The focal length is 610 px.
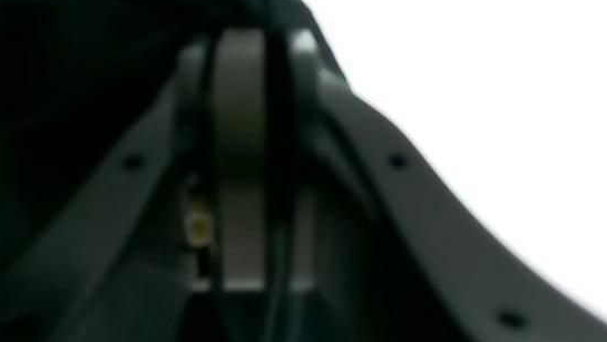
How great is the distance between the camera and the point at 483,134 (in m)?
0.32

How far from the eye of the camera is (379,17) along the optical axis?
11.74 inches

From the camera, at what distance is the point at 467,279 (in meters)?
0.06

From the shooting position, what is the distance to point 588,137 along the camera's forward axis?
14.23 inches

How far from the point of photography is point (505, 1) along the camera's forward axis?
0.34 m

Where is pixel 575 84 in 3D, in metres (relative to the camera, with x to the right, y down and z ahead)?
(0.157, -0.051, 0.361)

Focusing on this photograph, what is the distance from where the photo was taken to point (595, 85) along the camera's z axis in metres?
0.37

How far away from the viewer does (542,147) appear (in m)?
0.34

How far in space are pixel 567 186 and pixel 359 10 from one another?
0.16 m

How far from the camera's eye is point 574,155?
35.3 cm

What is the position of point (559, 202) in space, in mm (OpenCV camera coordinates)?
(138, 16, 345)

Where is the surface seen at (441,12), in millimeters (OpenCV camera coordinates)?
(72, -83, 318)

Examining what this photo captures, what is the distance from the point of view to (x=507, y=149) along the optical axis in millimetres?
330
